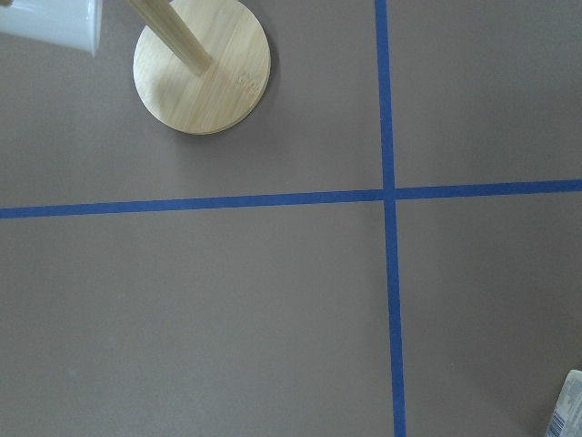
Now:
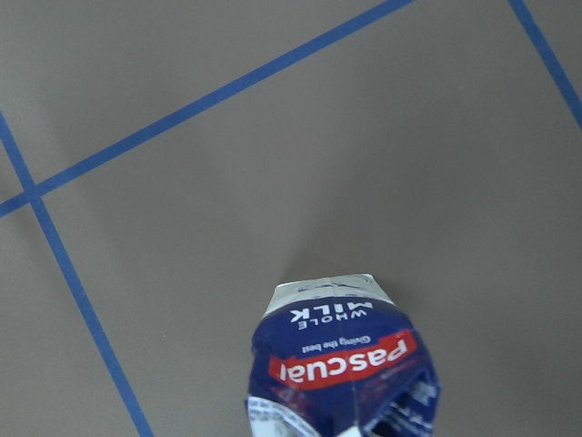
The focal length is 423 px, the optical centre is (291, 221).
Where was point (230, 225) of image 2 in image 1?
[553, 299]
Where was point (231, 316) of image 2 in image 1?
[518, 374]
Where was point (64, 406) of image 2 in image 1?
[339, 379]
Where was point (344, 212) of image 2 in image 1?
out of view
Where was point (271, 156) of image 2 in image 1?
out of view
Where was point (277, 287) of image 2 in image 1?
[572, 370]
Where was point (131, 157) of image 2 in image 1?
[491, 202]
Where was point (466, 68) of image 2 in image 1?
out of view
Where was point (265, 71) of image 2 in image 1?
out of view
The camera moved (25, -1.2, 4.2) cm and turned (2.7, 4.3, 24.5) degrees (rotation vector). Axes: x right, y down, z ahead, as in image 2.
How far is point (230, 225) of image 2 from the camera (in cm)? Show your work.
In image 1: (553, 299)
Lens distortion: small
Without the rotation = (553, 299) rotated by (-2.7, -4.3, -24.5) degrees = (525, 210)
Disparity in x = 525 - 230 = 295 px
Pixels from centre = 525 - 291 = 234 px
Depth = (focal length * move right - pixels from centre * move ahead) / disparity = (423 * 25 - 234 * 4.2) / 295 = (10575 - 982.8) / 295 = 9592.2 / 295 = 32.5 cm
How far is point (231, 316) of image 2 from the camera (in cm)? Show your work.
In image 1: (518, 374)
Lens distortion: small
Without the rotation = (518, 374) rotated by (-2.7, -4.3, -24.5) degrees = (527, 290)
Disparity in x = 527 - 231 = 296 px
Pixels from centre = 527 - 291 = 236 px
Depth = (focal length * move right - pixels from centre * move ahead) / disparity = (423 * 25 - 236 * 4.2) / 296 = (10575 - 991.2) / 296 = 9583.8 / 296 = 32.4 cm
